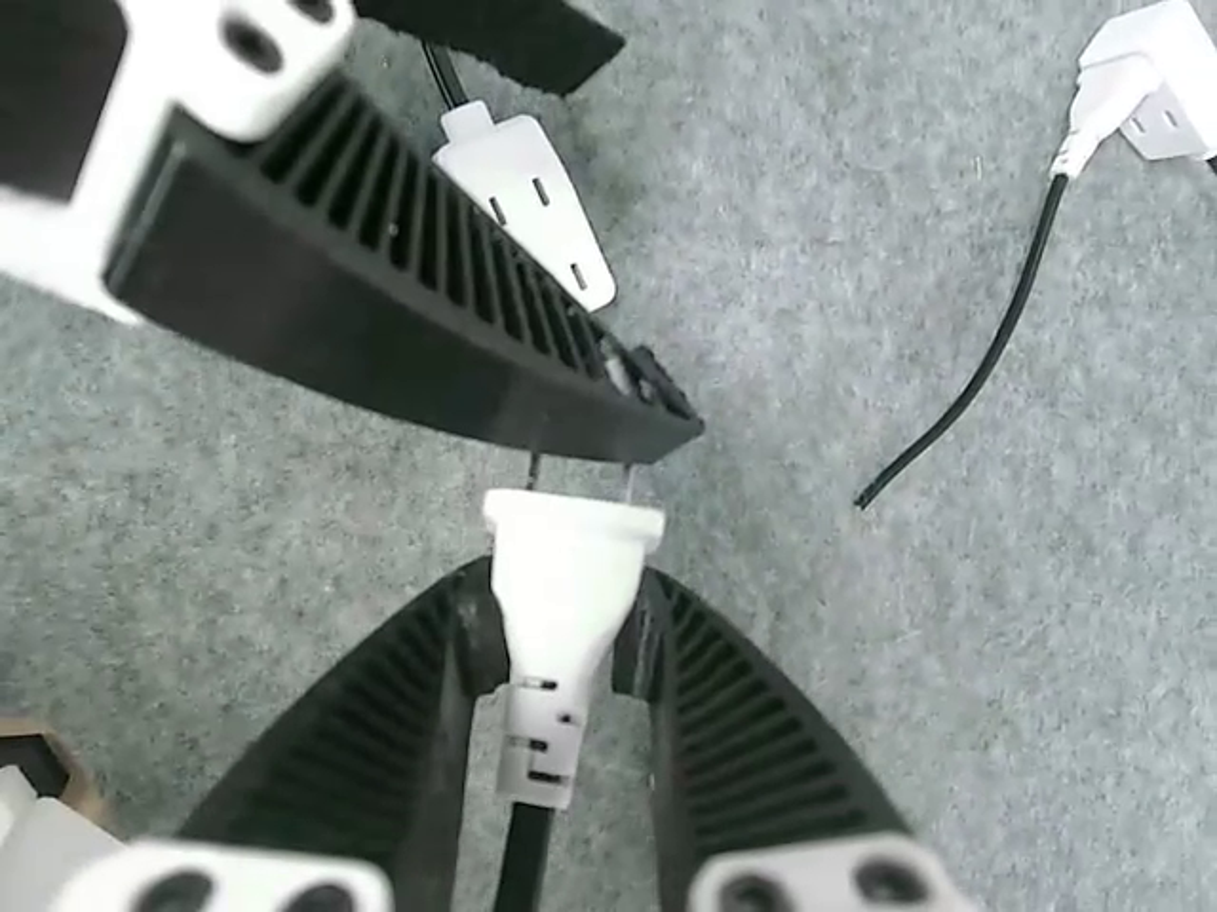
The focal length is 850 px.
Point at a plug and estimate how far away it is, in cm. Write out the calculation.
Position in the image: (504, 162)
Edge pixels: (453, 110), (608, 265)
Apparent size = sqrt((608 - 453)^2 + (265 - 110)^2) = 219 px
Real size ≈ 5.2 cm
Distance = focal length * real size / apparent size = 850 * 5.2 / 219 = 20.2 cm
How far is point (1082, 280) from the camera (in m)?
0.306
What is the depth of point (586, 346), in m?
0.104
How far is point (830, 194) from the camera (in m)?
0.262
